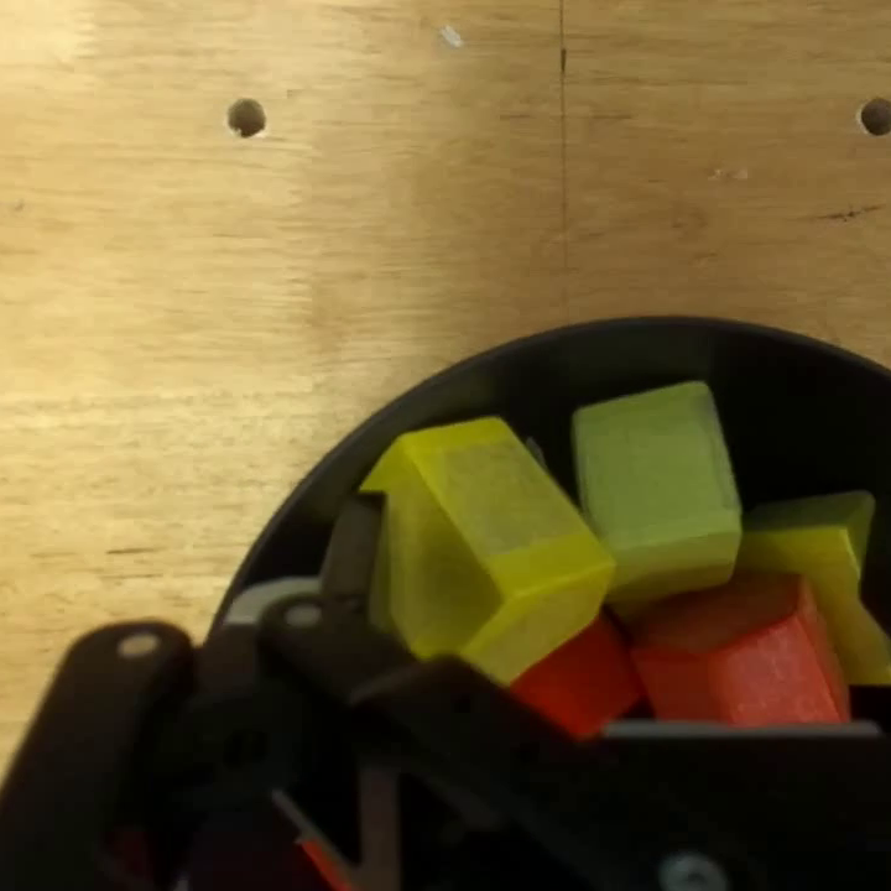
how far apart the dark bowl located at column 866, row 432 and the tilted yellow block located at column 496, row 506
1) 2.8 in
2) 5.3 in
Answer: 1
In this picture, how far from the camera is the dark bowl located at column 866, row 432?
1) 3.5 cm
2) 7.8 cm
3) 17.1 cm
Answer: 3
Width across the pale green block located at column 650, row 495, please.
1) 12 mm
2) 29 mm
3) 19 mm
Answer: 2
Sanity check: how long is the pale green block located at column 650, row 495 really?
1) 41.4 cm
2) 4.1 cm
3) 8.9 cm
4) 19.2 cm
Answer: 2
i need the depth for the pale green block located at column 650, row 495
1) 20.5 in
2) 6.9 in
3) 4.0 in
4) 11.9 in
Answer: 2
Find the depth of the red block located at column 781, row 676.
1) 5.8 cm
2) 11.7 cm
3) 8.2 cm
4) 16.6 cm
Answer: 4
